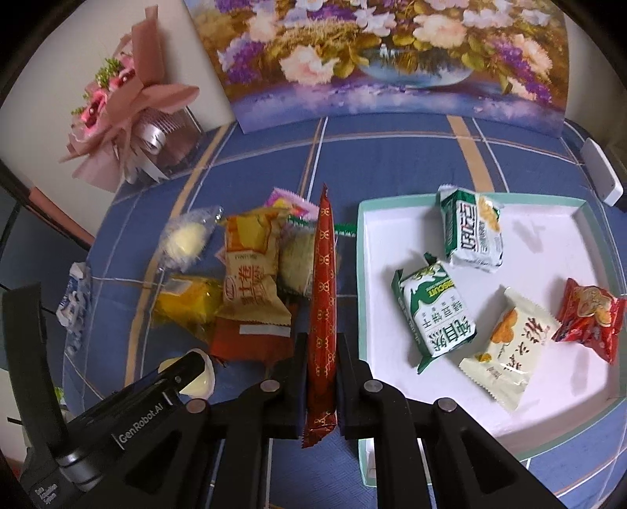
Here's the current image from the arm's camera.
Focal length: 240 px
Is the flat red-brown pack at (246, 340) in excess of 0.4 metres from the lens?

no

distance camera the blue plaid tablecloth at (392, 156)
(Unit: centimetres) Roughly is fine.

Around 26 centimetres.

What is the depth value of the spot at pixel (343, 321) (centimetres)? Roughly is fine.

Maybe 20 centimetres.

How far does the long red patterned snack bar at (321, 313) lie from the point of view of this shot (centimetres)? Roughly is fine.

Roughly 10 centimetres from the viewpoint.

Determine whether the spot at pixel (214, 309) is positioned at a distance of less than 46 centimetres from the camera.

yes

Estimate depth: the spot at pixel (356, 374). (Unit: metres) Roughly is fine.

It's roughly 0.09 metres from the lens.

